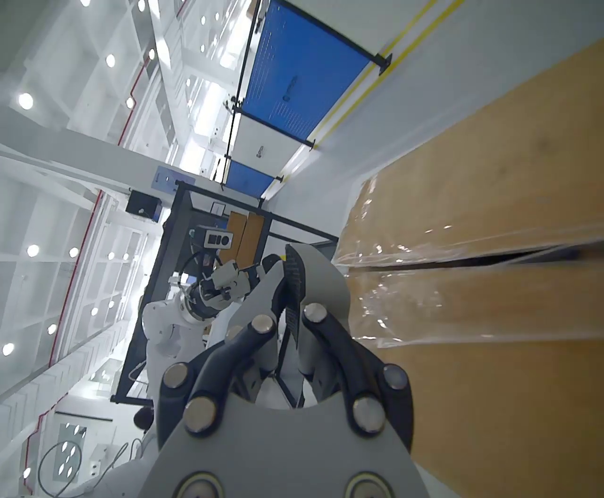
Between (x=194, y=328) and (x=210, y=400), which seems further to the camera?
(x=194, y=328)

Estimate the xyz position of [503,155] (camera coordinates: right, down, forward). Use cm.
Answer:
(11.9, -5.2, 11.4)

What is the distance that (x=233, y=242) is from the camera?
32.79 inches

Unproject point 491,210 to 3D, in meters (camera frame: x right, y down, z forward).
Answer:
(0.105, -0.021, 0.109)

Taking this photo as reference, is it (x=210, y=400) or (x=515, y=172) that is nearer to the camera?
(x=210, y=400)

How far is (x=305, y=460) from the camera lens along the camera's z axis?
4.9cm

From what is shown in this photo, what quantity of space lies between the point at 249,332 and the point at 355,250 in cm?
15.9

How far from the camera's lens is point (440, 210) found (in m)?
0.142

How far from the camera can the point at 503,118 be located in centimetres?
12.3

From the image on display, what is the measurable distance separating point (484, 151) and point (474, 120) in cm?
3.6

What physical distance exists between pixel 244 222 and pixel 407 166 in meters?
0.697

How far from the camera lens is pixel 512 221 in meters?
0.097

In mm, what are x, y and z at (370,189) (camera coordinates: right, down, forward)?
(89, -66, 246)

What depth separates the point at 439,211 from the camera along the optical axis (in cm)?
14.2

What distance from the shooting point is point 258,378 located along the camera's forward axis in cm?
8.1

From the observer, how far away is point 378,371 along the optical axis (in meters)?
0.066

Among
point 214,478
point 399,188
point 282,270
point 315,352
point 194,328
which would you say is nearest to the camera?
point 214,478

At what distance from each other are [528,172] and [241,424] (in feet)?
0.515

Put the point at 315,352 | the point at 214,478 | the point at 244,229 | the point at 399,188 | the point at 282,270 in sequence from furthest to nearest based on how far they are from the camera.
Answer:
1. the point at 244,229
2. the point at 399,188
3. the point at 282,270
4. the point at 315,352
5. the point at 214,478

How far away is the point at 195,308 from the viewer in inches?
14.39

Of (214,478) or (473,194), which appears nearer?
(214,478)

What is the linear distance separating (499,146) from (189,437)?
18.9 cm

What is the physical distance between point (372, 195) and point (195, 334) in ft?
1.187
